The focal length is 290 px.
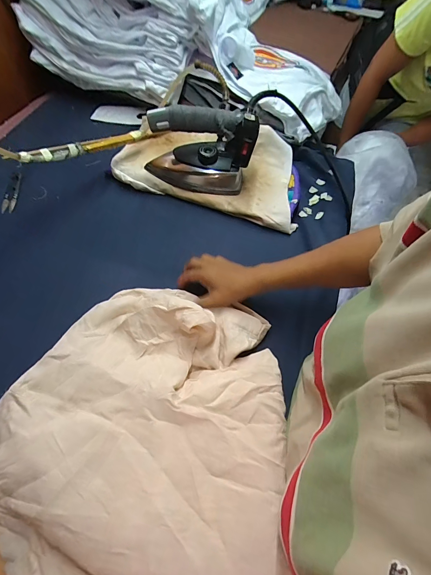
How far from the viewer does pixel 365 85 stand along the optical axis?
0.84 m

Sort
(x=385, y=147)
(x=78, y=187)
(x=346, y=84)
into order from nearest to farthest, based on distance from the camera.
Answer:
1. (x=78, y=187)
2. (x=385, y=147)
3. (x=346, y=84)

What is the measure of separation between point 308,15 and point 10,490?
5.945ft

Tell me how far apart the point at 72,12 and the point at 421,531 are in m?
0.95

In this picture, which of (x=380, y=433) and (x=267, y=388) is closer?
(x=380, y=433)

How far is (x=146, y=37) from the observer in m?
0.63

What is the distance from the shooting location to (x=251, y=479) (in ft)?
1.13

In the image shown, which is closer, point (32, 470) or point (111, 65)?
point (32, 470)

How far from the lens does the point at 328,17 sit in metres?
1.22

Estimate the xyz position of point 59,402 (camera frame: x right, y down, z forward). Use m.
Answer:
(-0.198, 0.146, 0.378)

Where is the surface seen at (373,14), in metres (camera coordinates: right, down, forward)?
(0.652, -1.125, 1.164)

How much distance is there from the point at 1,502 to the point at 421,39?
1.18m

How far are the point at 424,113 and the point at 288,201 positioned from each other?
75.9 cm

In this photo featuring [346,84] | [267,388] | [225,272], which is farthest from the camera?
[346,84]

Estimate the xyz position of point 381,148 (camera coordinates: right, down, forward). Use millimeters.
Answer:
(433, -363, 747)

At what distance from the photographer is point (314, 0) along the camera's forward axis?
1.18 metres

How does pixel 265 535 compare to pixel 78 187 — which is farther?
pixel 78 187

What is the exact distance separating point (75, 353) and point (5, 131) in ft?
1.90

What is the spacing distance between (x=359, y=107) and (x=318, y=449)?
1060 millimetres

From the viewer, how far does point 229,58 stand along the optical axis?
0.69 m

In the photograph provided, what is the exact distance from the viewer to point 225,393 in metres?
0.38

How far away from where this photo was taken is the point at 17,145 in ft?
2.12

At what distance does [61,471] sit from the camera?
1.076ft
